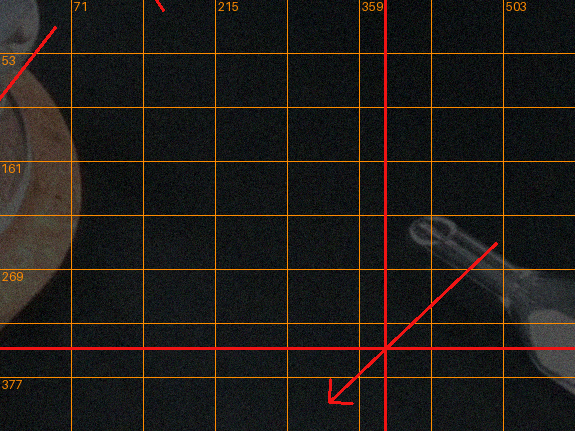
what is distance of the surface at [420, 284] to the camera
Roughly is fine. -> About 31 cm
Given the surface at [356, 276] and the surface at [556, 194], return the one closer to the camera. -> The surface at [356, 276]
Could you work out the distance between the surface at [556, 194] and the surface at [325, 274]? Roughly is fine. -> About 11 cm
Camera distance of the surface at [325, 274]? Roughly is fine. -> About 29 cm
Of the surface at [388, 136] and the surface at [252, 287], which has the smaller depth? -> The surface at [252, 287]
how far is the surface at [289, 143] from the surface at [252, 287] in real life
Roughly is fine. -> About 5 cm
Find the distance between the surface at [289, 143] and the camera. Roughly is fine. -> About 30 cm
